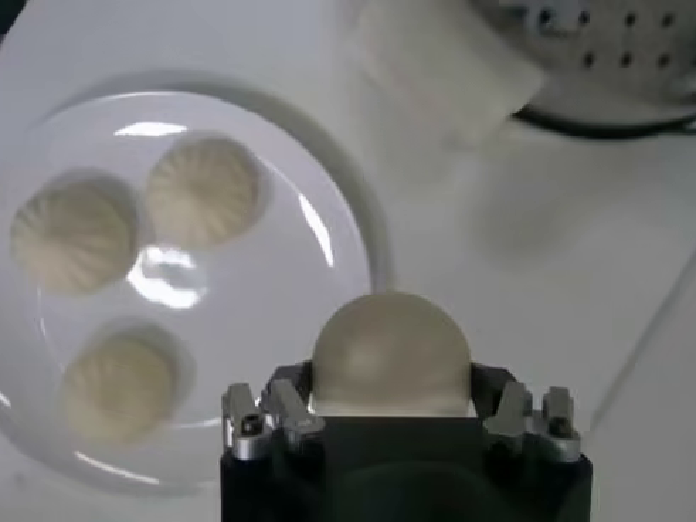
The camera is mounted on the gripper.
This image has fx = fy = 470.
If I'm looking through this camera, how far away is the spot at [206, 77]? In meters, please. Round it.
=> 0.40 meters
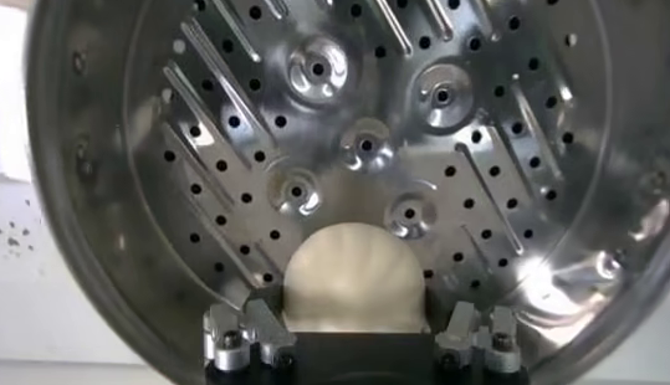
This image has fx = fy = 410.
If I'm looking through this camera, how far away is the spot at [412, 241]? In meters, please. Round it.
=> 0.26 meters
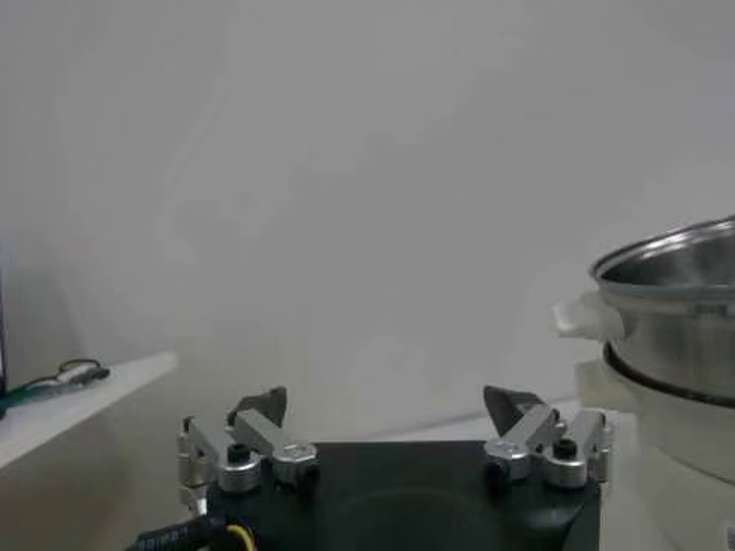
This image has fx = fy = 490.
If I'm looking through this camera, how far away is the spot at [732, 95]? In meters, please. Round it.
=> 0.61 meters
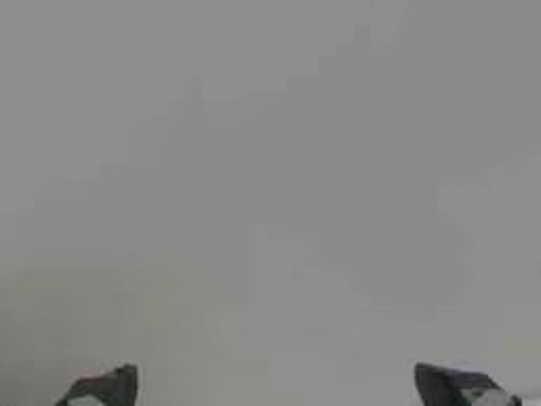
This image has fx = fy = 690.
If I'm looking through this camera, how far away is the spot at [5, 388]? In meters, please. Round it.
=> 0.76 meters
